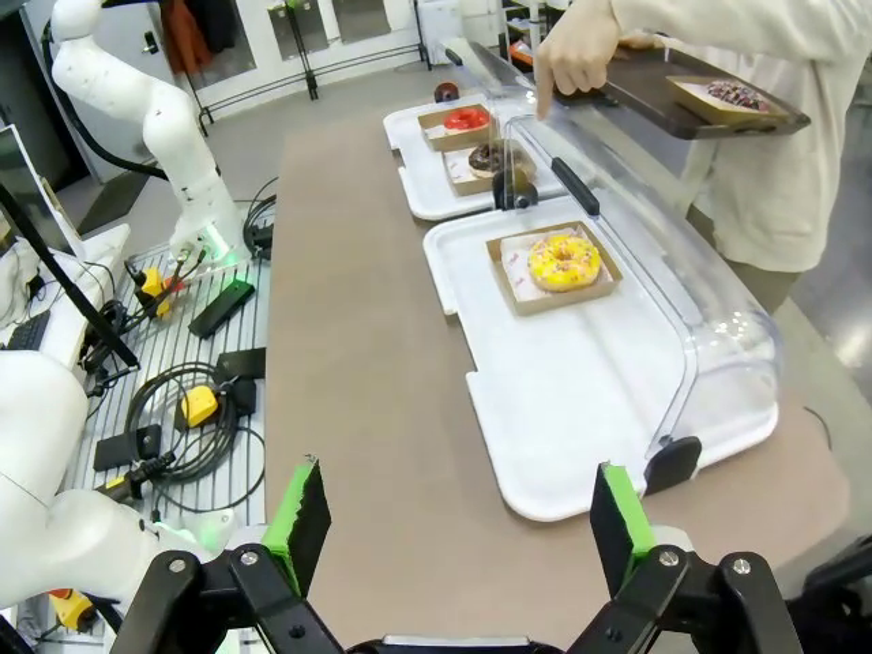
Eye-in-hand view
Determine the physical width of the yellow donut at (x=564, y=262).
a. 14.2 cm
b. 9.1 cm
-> b
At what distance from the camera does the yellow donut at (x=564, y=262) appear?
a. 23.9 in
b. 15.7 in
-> a
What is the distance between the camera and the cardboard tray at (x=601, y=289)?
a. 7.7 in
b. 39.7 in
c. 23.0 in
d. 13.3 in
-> c
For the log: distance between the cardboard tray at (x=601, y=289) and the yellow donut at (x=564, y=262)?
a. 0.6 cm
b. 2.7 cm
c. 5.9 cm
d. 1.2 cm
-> c
